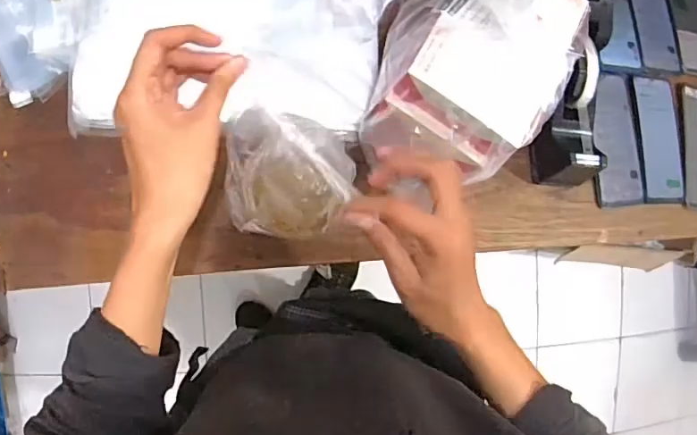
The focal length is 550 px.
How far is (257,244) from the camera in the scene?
0.588 m

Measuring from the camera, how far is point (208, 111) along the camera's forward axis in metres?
0.341

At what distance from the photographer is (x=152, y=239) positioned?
1.073 feet

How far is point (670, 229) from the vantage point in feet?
2.158

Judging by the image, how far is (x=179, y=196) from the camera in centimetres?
33.0

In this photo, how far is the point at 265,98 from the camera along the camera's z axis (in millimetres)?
594

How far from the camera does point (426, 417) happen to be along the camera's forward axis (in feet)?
1.080

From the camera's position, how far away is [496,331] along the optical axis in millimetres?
381

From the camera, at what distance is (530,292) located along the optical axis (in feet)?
4.887
